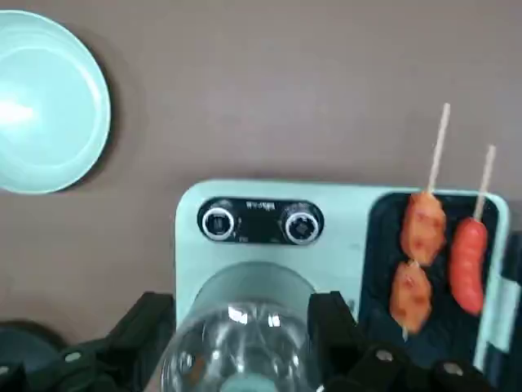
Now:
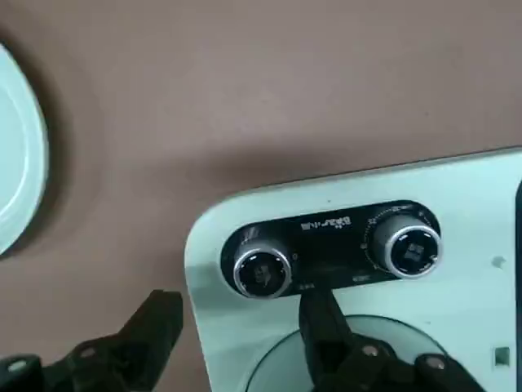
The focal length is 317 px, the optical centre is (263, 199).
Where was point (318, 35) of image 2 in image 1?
[283, 96]
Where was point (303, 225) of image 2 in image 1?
[247, 203]
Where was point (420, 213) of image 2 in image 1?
[314, 209]
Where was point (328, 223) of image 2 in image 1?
[261, 205]
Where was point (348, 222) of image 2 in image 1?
[273, 207]
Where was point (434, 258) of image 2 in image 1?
[312, 233]
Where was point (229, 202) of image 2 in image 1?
[209, 182]
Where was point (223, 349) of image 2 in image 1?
[188, 268]
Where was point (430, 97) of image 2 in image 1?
[344, 146]
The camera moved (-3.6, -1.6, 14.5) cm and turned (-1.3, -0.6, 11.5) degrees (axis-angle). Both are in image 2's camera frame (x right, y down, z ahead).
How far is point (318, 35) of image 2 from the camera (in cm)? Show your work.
In image 1: (283, 96)
Lens distortion: small
With the camera's turn undone = (283, 96) rotated by (1.3, 0.6, -11.5) degrees = (265, 86)
Parallax in x = 265 − 318 = -53 px
Pixels from centre = 265 − 263 = 2 px
Depth = (focal length × move right − pixels from centre × move ahead) ÷ parallax = (317 × (-3.6) − 2 × 14.5) ÷ (-53) = (-1141.2 − 29) ÷ (-53) = -1170.2 ÷ (-53) = 22.1 cm
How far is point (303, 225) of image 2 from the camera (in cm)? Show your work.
In image 1: (247, 203)
Lens distortion: small
With the camera's turn undone = (247, 203) rotated by (1.3, 0.6, -11.5) degrees = (251, 199)
Parallax in x = 251 − 303 = -52 px
Pixels from centre = 251 − 263 = -12 px
Depth = (focal length × move right − pixels from centre × move ahead) ÷ parallax = (317 × (-3.6) − (-12) × 14.5) ÷ (-52) = (-1141.2 − (-174)) ÷ (-52) = -967.2 ÷ (-52) = 18.6 cm
